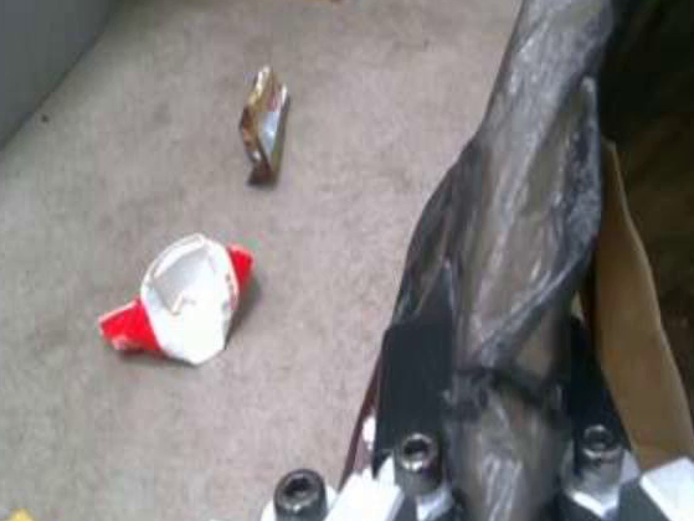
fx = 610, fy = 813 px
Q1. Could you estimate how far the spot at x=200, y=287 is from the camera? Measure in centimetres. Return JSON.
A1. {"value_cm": 65.3}

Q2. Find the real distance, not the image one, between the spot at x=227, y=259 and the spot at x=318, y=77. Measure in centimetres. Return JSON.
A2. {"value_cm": 48.2}

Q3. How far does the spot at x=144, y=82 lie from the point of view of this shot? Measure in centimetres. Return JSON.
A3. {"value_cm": 102.7}

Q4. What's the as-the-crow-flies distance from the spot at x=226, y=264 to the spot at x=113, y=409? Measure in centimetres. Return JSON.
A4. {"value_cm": 14.9}

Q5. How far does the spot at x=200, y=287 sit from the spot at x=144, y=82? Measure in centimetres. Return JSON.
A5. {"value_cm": 47.2}

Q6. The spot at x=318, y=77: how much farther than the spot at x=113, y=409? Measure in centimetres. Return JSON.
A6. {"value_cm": 45.4}

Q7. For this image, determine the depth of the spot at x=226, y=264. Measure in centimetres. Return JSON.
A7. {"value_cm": 65.4}

